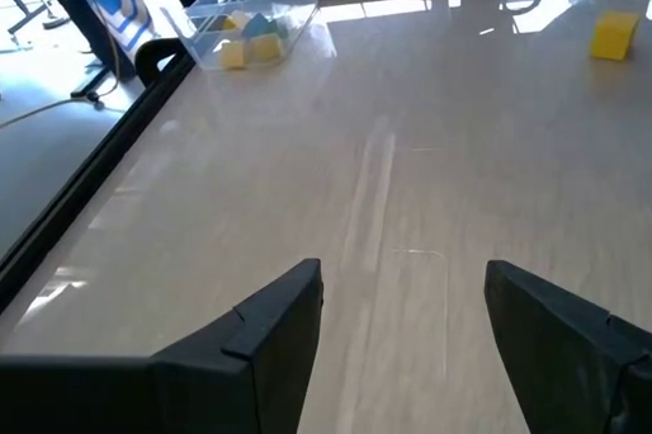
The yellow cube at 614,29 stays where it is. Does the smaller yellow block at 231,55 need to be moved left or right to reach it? right
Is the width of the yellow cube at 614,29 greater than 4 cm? no
